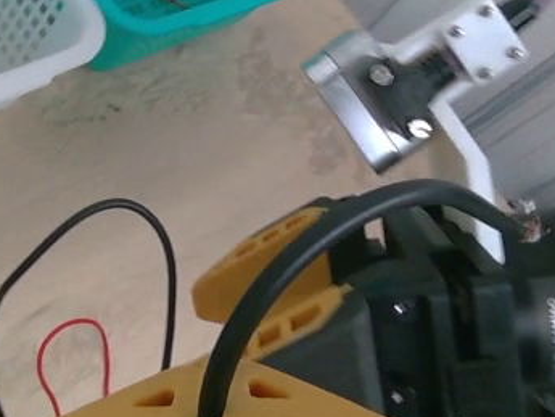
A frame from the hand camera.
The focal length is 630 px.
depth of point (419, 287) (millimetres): 173
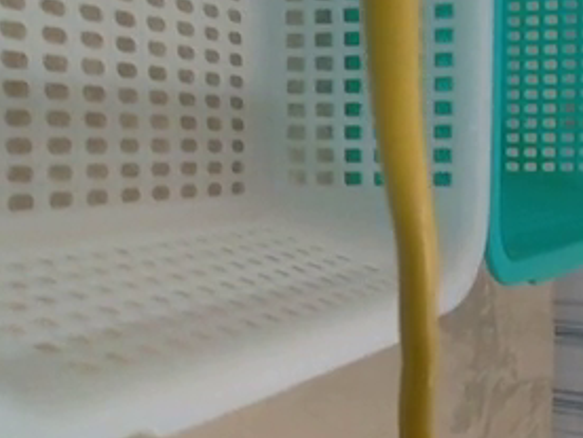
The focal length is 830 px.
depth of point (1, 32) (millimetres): 287
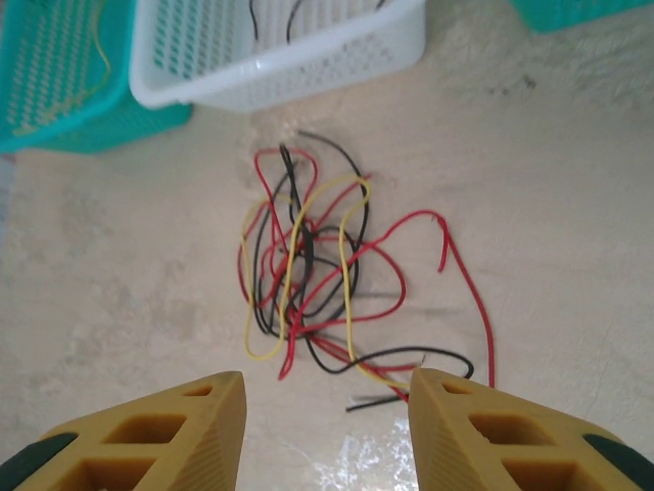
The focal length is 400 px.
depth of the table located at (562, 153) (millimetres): 269
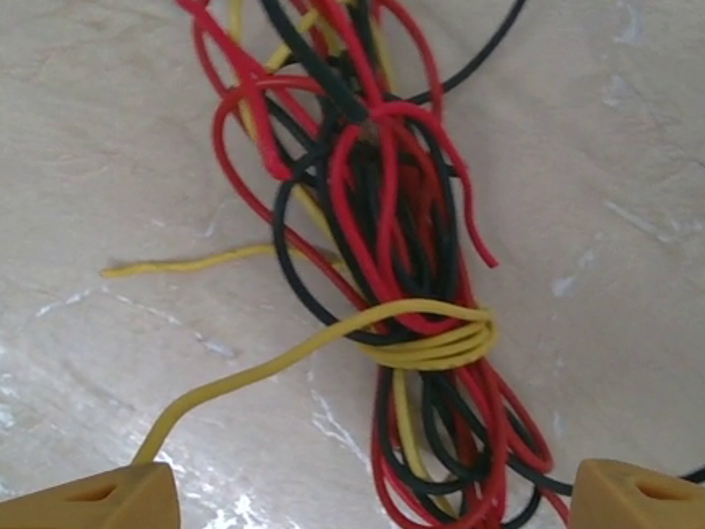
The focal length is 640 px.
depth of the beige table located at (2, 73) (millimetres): 204
